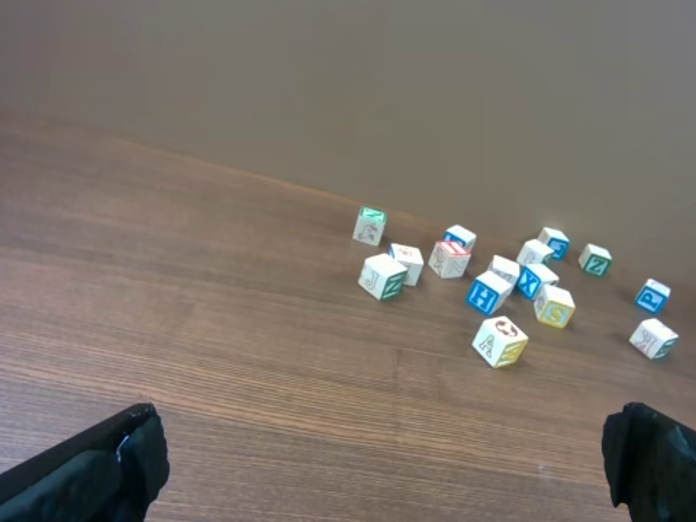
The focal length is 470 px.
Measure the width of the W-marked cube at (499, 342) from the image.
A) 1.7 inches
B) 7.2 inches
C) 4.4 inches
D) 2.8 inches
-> A)
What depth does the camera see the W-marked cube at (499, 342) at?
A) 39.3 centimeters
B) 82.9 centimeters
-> A)
